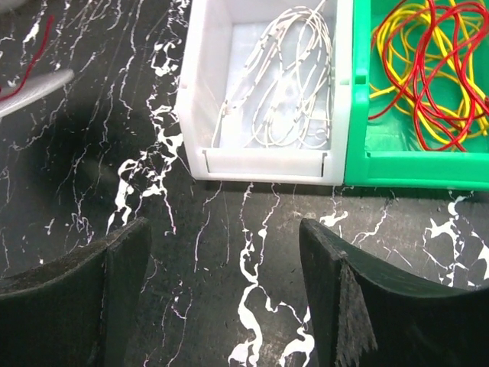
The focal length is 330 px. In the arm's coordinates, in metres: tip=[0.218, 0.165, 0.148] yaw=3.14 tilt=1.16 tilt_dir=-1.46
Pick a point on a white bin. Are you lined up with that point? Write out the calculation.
White bin: pixel (229, 22)
Where the gripper would land if lowered vertically: (269, 250)
Error right in the picture ≈ -0.028 m
Error up in the picture ≈ 0.216 m
Picture right, in the arm's axes = (cos(yaw), sin(yaw)) = (cos(3.14), sin(3.14)) = (-1.000, 0.002)
Picture up, in the arm's axes = (-sin(yaw), cos(yaw)) = (-0.002, -1.000)
Move = error right * picture right + error up * picture up = -0.028 * (-1.000, 0.002) + 0.216 * (-0.002, -1.000) = (0.028, -0.216) m
Goal = tip + move = (0.218, 0.165) + (0.028, -0.216) = (0.246, -0.051) m
Distance to move = sqrt(0.028^2 + (-0.216)^2) = 0.218 m
Lined up (within 0.02 m)? 0.218 >= 0.02, so no
